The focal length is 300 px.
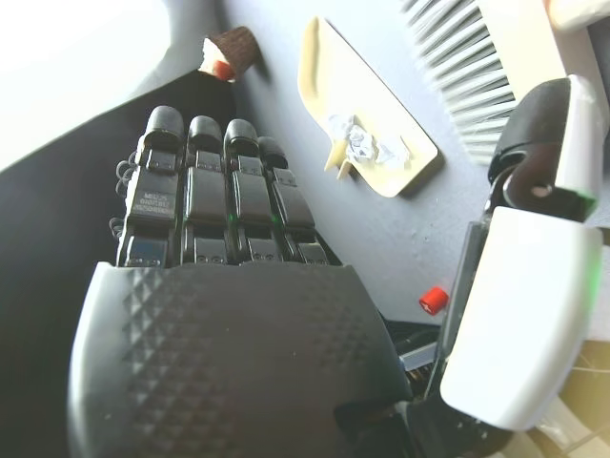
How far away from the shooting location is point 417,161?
0.30 meters

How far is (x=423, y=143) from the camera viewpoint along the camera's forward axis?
276 millimetres

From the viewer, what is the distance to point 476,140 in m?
0.23

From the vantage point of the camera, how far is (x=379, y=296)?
694 mm

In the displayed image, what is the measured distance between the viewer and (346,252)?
27.07 inches

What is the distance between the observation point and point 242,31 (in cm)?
40.9

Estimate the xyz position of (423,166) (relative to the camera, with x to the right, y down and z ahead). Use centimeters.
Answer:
(11.3, -7.0, 29.5)

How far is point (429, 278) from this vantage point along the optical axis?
1.423 ft

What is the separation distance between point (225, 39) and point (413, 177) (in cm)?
32.1

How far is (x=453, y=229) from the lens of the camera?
12.61 inches

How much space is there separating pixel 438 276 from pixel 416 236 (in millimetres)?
69

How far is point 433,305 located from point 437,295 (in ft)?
0.05

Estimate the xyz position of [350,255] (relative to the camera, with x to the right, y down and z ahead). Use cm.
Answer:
(9.3, 3.8, 67.1)

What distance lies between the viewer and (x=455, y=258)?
0.35 m

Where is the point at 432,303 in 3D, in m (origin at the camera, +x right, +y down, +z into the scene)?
(0.173, 0.092, 0.418)
